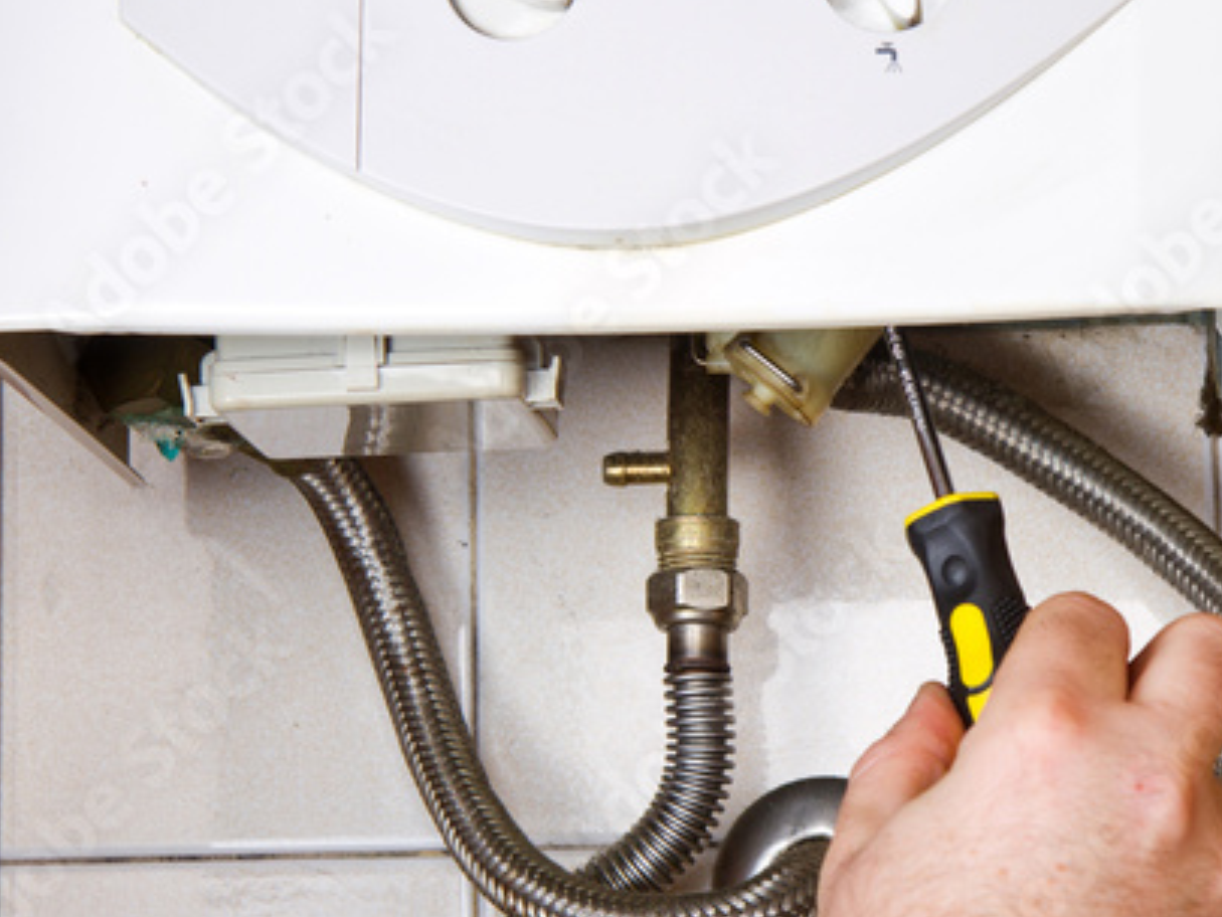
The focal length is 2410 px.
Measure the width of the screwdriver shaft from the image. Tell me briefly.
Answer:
Best guess: 5 millimeters.
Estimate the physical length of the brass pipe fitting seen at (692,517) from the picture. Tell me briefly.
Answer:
115 millimeters.
